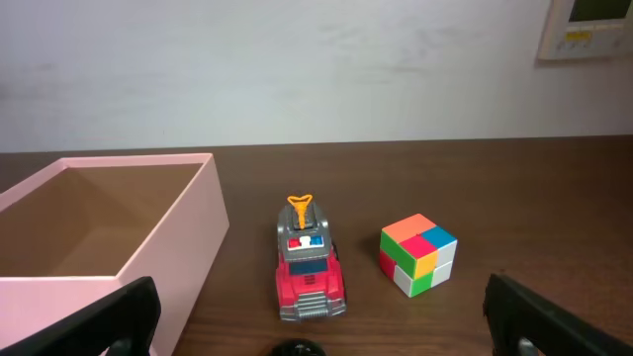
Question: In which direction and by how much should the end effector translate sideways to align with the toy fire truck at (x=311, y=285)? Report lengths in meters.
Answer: Left 0.003 meters

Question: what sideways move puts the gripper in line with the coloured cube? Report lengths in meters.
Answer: Right 0.093 meters

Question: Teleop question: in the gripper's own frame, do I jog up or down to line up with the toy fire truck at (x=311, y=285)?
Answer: Down

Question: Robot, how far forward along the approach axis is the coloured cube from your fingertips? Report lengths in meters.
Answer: 0.162 meters

